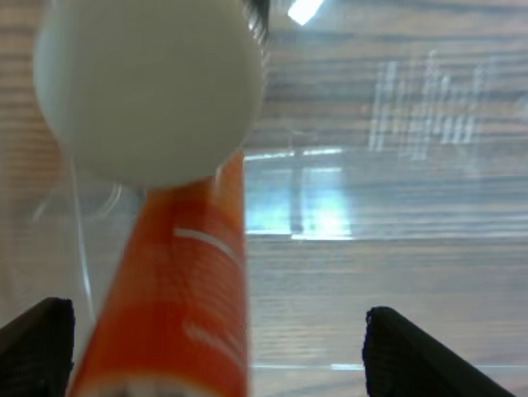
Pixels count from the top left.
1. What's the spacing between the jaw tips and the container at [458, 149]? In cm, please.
13.4 centimeters
